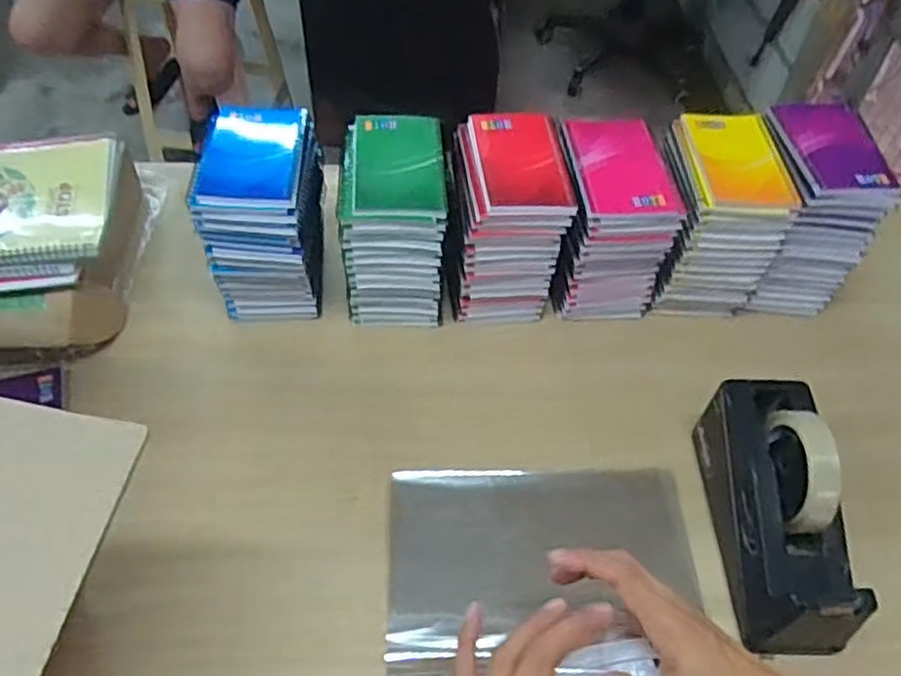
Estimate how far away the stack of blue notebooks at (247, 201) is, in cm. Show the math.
Opposite edges: (256, 108), (254, 321)
Actual size: about 21.3 cm
Size in pixels = sqrt((256 - 254)^2 + (321 - 108)^2) = 213 px
Focal length: about 700 px
Depth = focal length * actual size / size in pixels = 700 * 21.3 / 213 = 70.0 cm
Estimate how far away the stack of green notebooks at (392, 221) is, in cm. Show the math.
Opposite edges: (392, 114), (392, 324)
Actual size: about 21.0 cm
Size in pixels = 324 - 114 = 210 px
Depth = focal length * actual size / size in pixels = 700 * 21.0 / 210 = 70.0 cm
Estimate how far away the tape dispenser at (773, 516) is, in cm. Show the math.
Opposite edges: (744, 379), (818, 656)
Actual size: about 22.9 cm
Size in pixels = sqrt((818 - 744)^2 + (656 - 379)^2) = 287 px
Depth = focal length * actual size / size in pixels = 700 * 22.9 / 287 = 55.9 cm
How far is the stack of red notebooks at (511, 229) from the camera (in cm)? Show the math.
Opposite edges: (519, 112), (507, 321)
Actual size: about 21.3 cm
Size in pixels = sqrt((519 - 507)^2 + (321 - 112)^2) = 209 px
Depth = focal length * actual size / size in pixels = 700 * 21.3 / 209 = 71.3 cm
